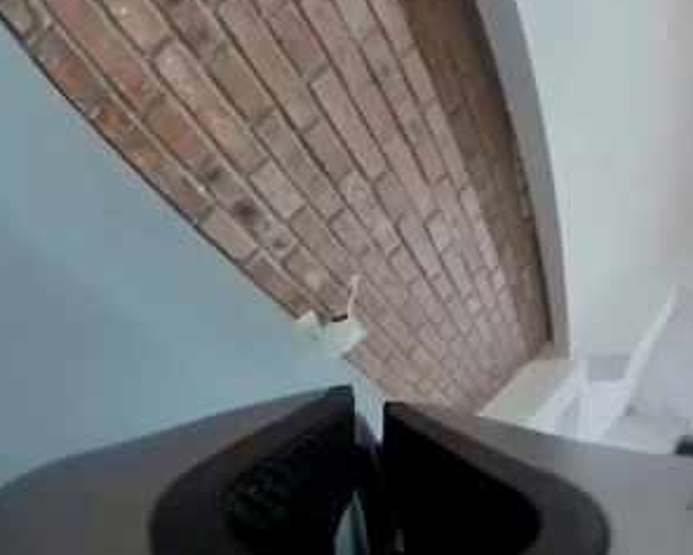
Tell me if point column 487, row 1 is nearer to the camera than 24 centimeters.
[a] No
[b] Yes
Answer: a
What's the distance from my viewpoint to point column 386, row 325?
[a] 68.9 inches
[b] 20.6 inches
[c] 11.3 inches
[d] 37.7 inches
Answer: d
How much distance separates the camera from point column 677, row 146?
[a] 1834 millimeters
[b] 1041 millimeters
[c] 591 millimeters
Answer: b
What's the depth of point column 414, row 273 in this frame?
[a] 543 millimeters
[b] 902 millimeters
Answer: b
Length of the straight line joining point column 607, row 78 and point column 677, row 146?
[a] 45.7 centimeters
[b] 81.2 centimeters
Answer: b
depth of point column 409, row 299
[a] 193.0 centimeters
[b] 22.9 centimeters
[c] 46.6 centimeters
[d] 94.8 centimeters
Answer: d
